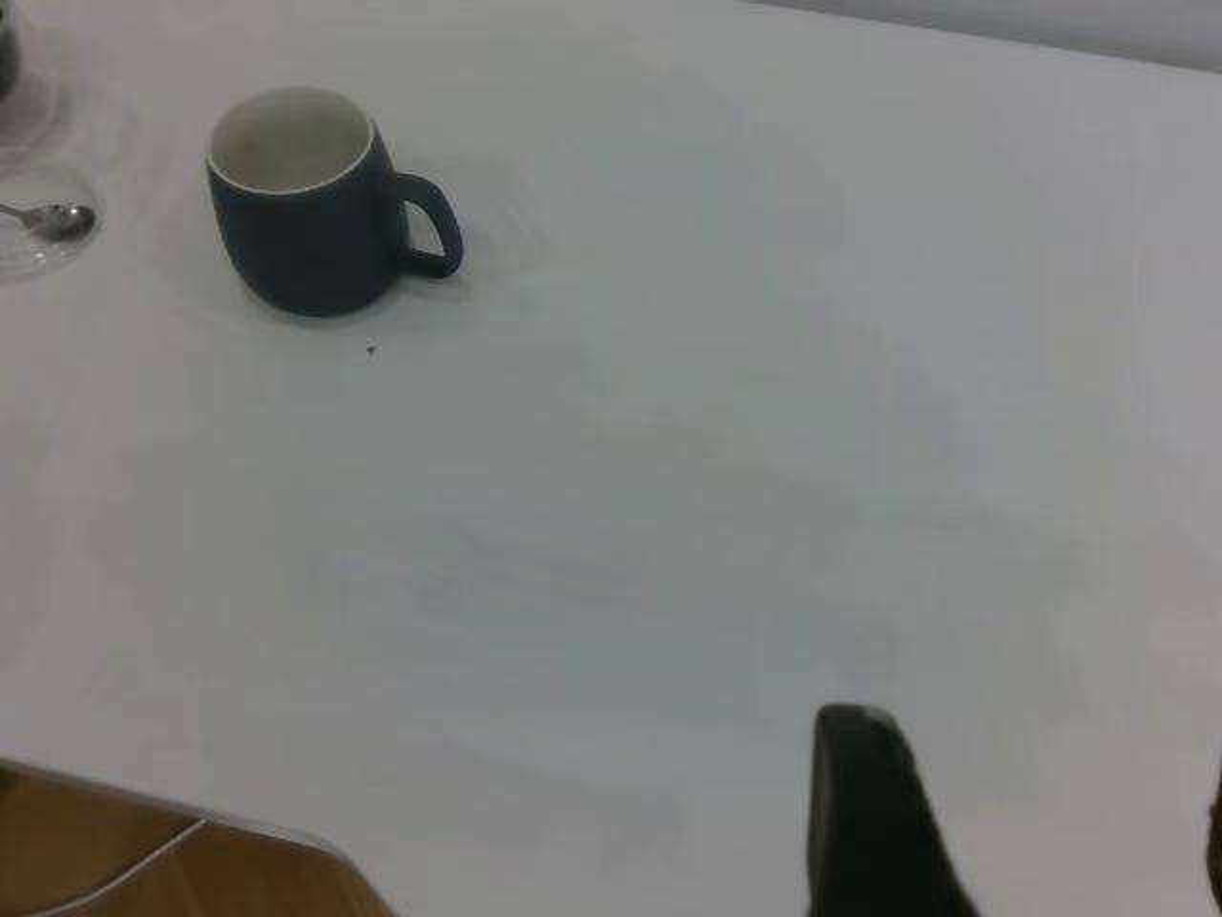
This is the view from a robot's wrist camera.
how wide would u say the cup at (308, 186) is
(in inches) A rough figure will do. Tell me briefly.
Just about 4 inches.
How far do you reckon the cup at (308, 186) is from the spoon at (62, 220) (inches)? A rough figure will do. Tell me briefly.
Straight line: 7 inches.
